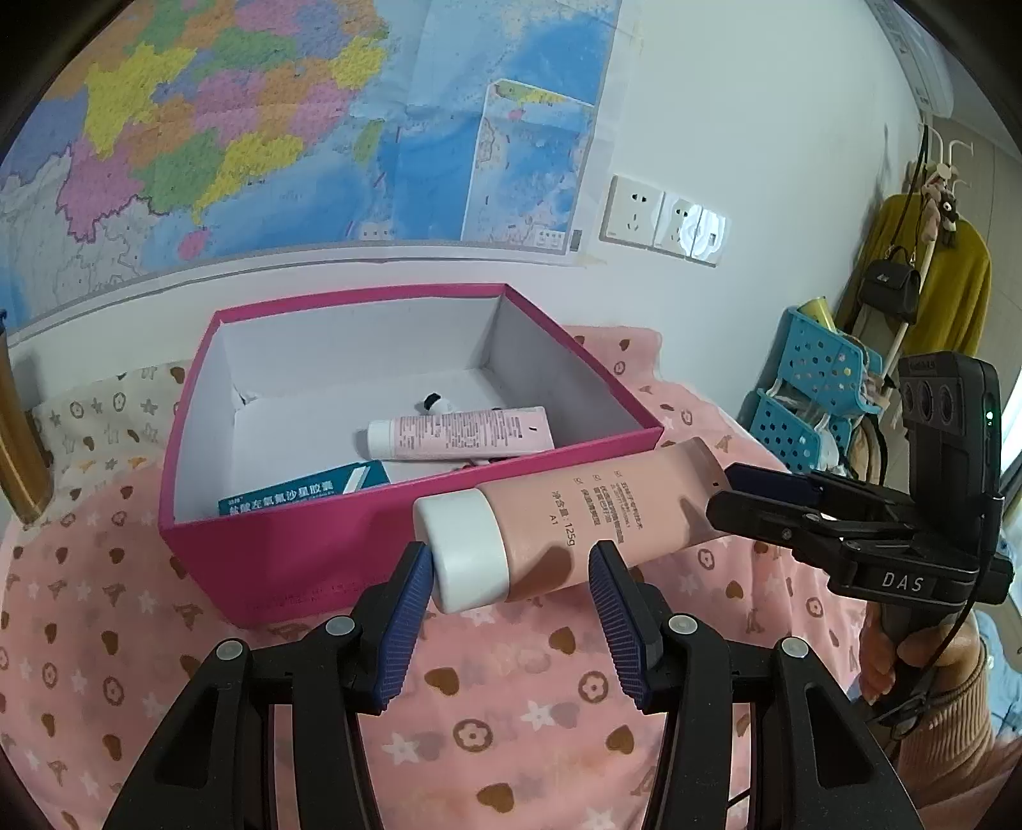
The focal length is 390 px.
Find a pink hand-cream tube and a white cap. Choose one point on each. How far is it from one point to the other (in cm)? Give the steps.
Pink hand-cream tube: at (487, 433), depth ≈ 30.4 cm
White cap: at (459, 528), depth ≈ 12.1 cm
Offset across the image ≈ 3.7 cm
Depth offset = 30.4 − 12.1 = 18.3 cm
Total distance = √(offset across the image² + depth offset²) = √(3.7² + 18.3²) = 18.7 cm
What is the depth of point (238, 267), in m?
0.27
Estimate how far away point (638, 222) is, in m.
0.42
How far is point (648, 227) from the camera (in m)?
0.43
